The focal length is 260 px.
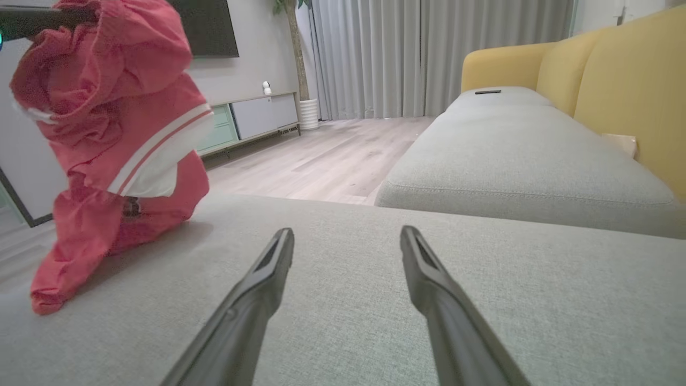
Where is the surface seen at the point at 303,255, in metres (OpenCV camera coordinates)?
(-0.046, 0.047, 0.301)

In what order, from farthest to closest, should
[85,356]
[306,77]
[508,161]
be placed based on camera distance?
1. [306,77]
2. [508,161]
3. [85,356]

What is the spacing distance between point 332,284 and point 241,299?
18.4 centimetres

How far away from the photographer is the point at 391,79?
3582mm

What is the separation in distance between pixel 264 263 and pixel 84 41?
0.329m

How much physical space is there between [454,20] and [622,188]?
347.4 centimetres

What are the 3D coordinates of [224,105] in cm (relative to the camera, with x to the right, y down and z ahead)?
(-102.4, -93.9, 226.0)

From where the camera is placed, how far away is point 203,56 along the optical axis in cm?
233.8

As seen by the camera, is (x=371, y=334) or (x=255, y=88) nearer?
(x=371, y=334)

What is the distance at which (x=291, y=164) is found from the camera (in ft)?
6.967

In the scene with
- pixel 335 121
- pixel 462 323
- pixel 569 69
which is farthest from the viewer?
pixel 335 121

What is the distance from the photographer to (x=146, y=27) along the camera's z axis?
230mm

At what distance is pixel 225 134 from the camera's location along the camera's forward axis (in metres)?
2.312

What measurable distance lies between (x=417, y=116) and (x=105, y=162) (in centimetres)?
382.4

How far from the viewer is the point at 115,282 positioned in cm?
30.4

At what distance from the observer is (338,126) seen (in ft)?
11.756

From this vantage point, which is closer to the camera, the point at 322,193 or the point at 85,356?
the point at 85,356

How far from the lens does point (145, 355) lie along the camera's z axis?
0.210 metres

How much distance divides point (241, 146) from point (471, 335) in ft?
10.810

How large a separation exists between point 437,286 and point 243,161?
2.564 metres

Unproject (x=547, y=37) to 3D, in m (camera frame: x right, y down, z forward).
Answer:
(2.196, -1.901, 2.718)

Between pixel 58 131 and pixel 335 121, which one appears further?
pixel 335 121

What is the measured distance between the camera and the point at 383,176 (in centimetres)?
162.9
